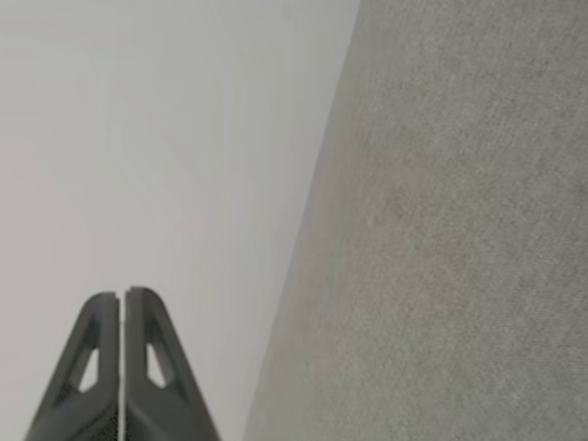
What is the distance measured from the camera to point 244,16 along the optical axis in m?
0.545

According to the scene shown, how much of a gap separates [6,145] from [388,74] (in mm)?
345

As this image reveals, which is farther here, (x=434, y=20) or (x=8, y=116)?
(x=8, y=116)

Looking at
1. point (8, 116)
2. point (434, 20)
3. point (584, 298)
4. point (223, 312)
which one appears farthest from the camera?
point (223, 312)

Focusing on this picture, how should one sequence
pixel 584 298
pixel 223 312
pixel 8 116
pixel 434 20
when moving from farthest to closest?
pixel 223 312, pixel 8 116, pixel 434 20, pixel 584 298

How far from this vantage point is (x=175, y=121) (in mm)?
562

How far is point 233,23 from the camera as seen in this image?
1.785 feet

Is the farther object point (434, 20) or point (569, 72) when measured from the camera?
point (434, 20)

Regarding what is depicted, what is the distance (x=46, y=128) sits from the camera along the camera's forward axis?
0.516 m

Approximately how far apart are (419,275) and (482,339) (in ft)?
0.158

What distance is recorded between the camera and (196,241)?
2.070ft

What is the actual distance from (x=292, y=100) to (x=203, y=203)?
130mm

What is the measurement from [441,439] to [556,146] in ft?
0.399

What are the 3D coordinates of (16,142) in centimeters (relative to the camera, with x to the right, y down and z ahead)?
(-24.3, -7.0, 51.1)

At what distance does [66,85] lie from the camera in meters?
0.506

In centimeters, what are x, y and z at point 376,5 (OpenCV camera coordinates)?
(4.4, -12.0, 36.4)

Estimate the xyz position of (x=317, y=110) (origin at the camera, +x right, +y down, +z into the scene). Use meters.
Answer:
(0.021, -0.107, 0.623)

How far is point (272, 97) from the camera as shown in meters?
0.594

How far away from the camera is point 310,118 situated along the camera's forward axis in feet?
2.057

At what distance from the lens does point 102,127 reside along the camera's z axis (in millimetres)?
537

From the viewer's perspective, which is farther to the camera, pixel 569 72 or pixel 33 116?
pixel 33 116

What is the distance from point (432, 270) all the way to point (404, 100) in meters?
0.085

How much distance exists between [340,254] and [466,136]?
13.4 cm
